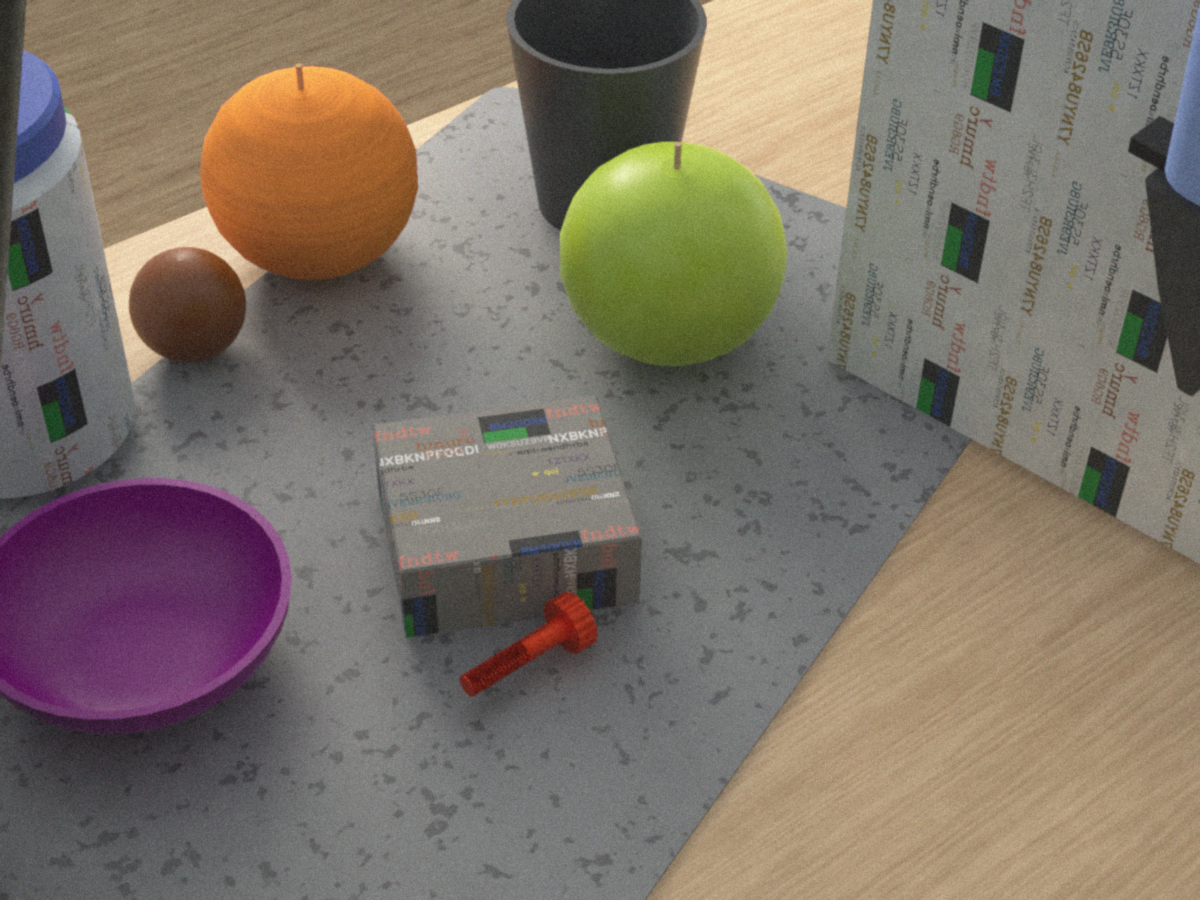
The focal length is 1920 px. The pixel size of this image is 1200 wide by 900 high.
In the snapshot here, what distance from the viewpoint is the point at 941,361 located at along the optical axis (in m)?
0.685

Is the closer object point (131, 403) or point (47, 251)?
point (47, 251)

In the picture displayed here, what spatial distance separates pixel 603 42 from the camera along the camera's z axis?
2.565 ft

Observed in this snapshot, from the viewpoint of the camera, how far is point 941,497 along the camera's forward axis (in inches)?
26.63

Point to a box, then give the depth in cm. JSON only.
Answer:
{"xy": [505, 514], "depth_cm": 62.0}

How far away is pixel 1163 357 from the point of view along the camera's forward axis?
61.6cm

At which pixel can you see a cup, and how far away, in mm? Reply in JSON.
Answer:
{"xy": [600, 101], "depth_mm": 721}

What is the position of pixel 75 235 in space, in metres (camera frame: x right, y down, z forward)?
(-0.168, -0.069, 0.615)

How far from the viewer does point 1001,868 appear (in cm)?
56.4

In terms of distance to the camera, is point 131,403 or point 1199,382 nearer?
point 1199,382

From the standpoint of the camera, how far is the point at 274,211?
0.708 meters

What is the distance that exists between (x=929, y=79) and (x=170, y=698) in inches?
12.29

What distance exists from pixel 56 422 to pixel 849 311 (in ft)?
0.930

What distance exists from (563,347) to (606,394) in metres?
0.031

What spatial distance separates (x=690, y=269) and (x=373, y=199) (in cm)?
12.9

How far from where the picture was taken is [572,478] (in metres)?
0.632

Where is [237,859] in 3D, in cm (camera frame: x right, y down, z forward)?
(-10.6, 12.0, 56.1)

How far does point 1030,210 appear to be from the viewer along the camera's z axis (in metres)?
0.621

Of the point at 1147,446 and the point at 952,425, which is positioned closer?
the point at 1147,446
